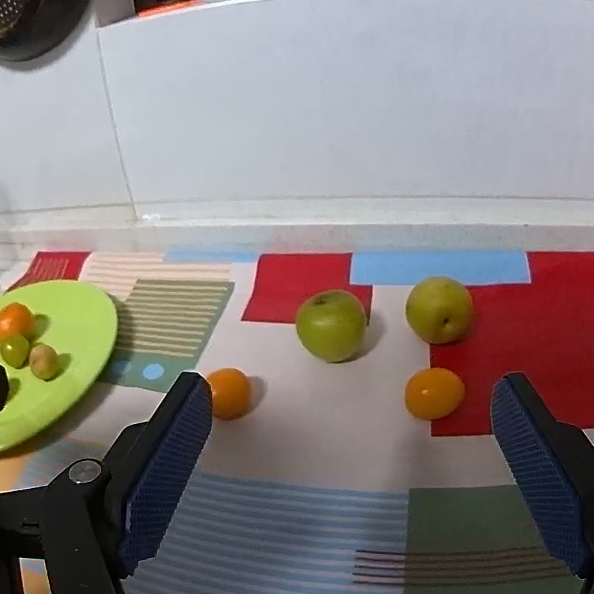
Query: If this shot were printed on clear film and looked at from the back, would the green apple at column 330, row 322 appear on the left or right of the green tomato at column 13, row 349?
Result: Left
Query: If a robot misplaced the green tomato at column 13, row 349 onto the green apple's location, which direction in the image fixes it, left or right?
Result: Left
